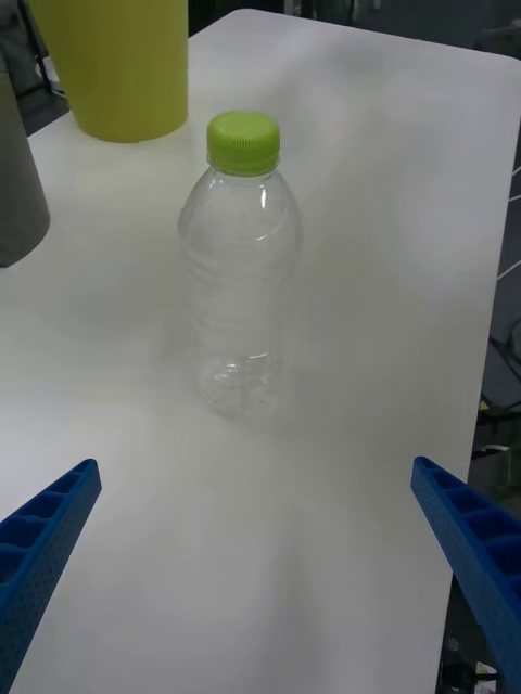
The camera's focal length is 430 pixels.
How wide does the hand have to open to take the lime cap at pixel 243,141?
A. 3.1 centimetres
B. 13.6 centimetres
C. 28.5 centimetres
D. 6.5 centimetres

A. 3.1 centimetres

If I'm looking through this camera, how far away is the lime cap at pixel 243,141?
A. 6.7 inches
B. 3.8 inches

A. 6.7 inches

